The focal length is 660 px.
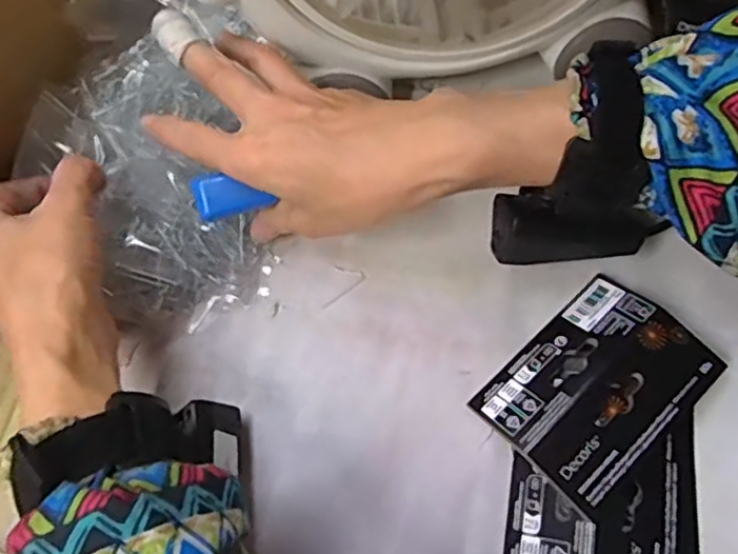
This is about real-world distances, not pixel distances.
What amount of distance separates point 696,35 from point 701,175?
56 millimetres

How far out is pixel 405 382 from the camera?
34.3cm

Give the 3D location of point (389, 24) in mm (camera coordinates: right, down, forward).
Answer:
(12, -150, 390)

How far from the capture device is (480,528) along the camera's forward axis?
12.54 inches

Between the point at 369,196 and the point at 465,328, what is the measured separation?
10.1 cm

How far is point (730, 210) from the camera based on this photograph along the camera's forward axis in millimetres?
241

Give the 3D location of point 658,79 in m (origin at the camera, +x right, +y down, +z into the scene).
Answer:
(0.116, -0.079, 0.257)

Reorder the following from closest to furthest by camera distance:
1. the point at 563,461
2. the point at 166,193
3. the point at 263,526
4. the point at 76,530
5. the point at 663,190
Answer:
the point at 76,530 < the point at 663,190 < the point at 563,461 < the point at 263,526 < the point at 166,193

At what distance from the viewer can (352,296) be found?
0.365 metres

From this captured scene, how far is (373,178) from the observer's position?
0.937 feet

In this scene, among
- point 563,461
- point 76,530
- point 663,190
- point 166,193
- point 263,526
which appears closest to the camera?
point 76,530

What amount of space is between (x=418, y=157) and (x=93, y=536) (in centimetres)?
18.1

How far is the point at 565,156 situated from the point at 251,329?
18.9cm

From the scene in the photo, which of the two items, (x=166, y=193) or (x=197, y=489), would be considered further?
(x=166, y=193)

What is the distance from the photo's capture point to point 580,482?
0.294 metres

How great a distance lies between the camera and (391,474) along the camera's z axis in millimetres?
330

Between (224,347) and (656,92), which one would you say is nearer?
(656,92)

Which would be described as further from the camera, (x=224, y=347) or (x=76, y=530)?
(x=224, y=347)

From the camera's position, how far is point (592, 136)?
10.17 inches

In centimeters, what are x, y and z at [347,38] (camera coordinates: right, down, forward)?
(-1.1, -12.6, 34.9)

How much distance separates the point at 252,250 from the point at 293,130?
9.6cm

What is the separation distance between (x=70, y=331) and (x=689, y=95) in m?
0.269

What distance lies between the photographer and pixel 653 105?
25.3cm
